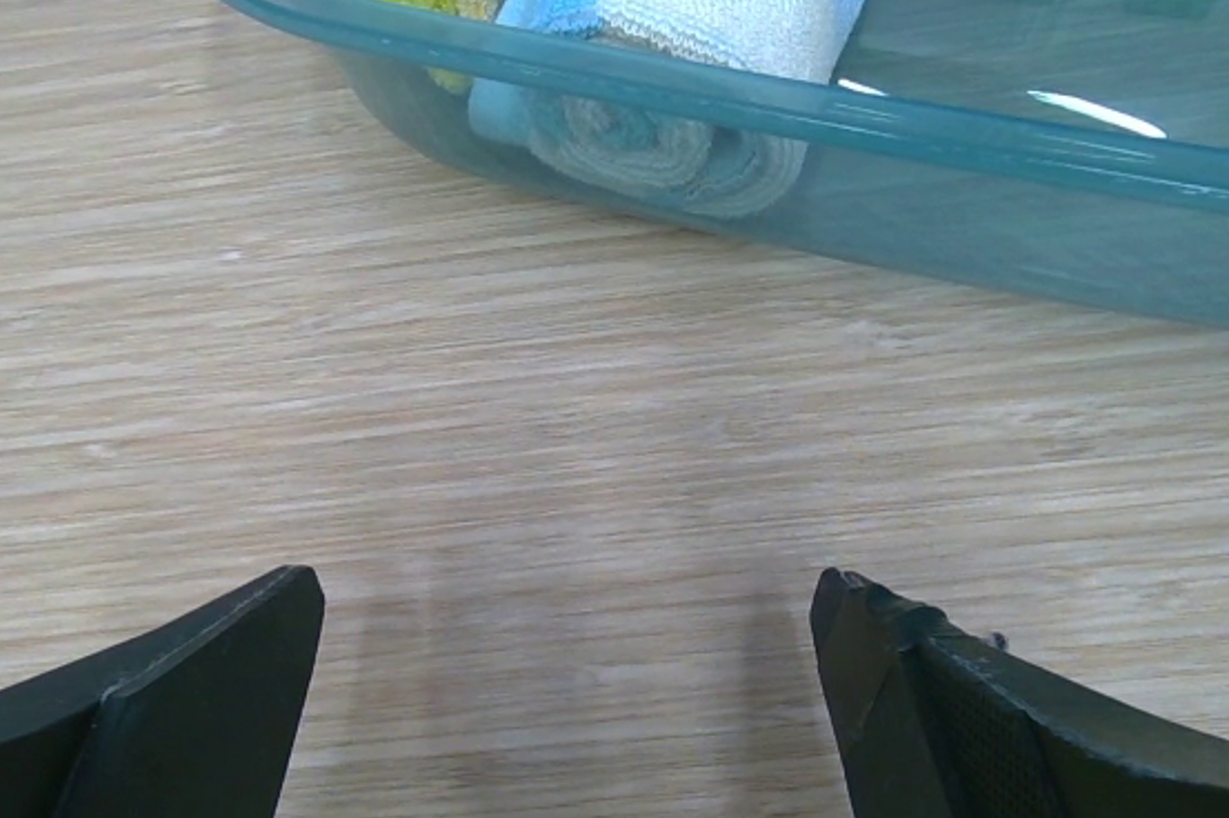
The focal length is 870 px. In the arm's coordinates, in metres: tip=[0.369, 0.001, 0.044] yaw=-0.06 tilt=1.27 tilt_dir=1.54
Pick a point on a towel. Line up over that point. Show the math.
Towel: pixel (778, 18)
Going straight down, the gripper lands at: (575, 639)
Gap right in the image ≈ 0.042 m
Gap up in the image ≈ 0.103 m
Image right, in the arm's axes = (cos(yaw), sin(yaw)) = (cos(-0.06), sin(-0.06)) = (0.998, -0.060)
Image up, in the arm's axes = (-sin(yaw), cos(yaw)) = (0.060, 0.998)
Move = gap right × image right + gap up × image up = 0.042 × (0.998, -0.060) + 0.103 × (0.060, 0.998) = (0.048, 0.100) m
New position = tip + move = (0.369, 0.001) + (0.048, 0.100) = (0.417, 0.101) m
Length of the move = √(0.048² + 0.100²) = 0.111 m
Already lined up (within 0.02 m)? 0.111 ≥ 0.02, so no
